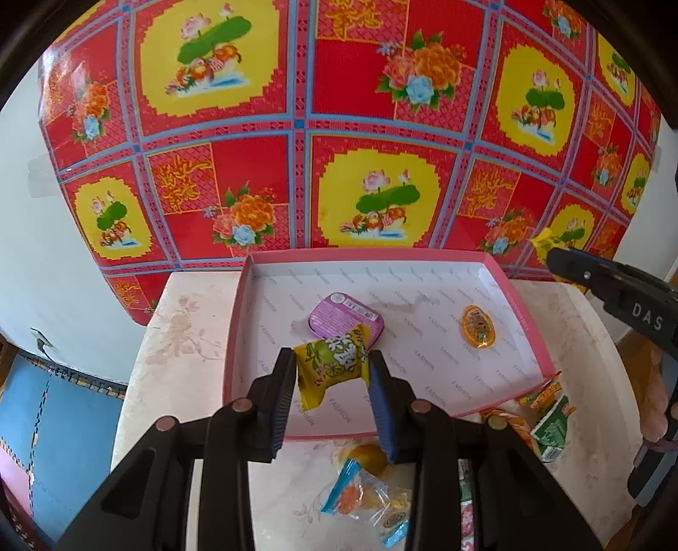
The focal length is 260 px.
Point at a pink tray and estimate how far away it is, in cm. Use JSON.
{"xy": [526, 322], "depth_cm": 20.8}
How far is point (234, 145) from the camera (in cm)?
17.5
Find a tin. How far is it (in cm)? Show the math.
Position in the image: (345, 316)
Endpoints: (311, 311), (383, 326)
Size in the image = √((383 - 311)² + (326 - 311)²) = 74 px
Actual size ≈ 6.1 cm
Depth = focal length × actual size / size in the image = 260 × 6.1 / 74 = 21.4 cm
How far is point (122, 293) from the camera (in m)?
0.284
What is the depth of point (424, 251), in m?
0.265
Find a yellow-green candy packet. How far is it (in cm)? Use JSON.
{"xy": [333, 365], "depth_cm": 11.0}
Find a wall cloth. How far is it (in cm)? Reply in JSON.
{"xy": [339, 127], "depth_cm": 17.3}
